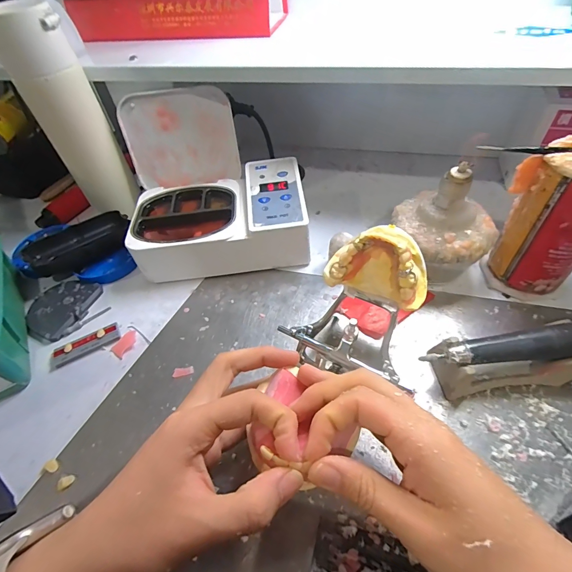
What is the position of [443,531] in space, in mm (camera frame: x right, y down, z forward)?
(71, 111, 155)

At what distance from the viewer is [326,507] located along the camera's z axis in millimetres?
229

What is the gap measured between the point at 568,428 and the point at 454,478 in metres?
0.160

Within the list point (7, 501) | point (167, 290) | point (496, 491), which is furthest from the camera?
point (167, 290)

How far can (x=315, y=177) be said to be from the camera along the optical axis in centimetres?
49.6

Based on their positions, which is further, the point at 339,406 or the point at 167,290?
the point at 167,290

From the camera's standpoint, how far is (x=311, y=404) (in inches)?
8.04

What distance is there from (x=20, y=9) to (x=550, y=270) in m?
0.507

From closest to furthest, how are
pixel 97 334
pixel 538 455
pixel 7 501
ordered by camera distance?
pixel 7 501
pixel 538 455
pixel 97 334

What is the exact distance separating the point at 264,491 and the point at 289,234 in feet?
0.769

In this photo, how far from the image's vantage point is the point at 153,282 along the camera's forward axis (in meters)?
0.374

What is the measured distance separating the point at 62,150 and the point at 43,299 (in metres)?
0.173

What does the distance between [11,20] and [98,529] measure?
1.284ft

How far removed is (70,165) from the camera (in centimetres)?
40.4

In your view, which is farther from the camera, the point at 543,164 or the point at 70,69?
the point at 70,69

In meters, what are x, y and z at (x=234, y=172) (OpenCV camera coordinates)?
(-0.065, -0.141, 0.420)

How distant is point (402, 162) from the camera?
1.611 ft

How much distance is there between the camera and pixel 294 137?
53.4 cm

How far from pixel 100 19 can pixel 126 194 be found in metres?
0.199

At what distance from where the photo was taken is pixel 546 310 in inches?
12.46

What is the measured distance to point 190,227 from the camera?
37.9cm

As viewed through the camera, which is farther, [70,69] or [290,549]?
[70,69]

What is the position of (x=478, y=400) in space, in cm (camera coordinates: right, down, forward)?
(15.0, 8.9, 26.5)
